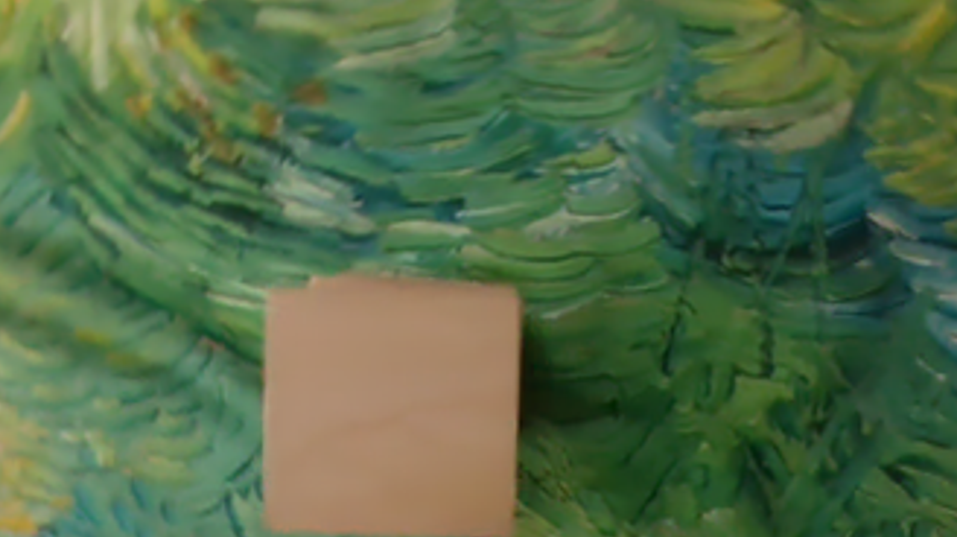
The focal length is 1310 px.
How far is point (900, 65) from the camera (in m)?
0.52
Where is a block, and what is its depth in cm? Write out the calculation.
Pixel: (392, 351)
Edges: (388, 536), (395, 279)
Size in the image = sqrt((395 - 388)**2 + (536 - 279)**2) = 257 px
Physical size ~ 6.1 cm
Depth = focal length * physical size / size in the image = 1310 * 6.1 / 257 = 31.1 cm
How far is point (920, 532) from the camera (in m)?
0.53
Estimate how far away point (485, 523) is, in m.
0.31
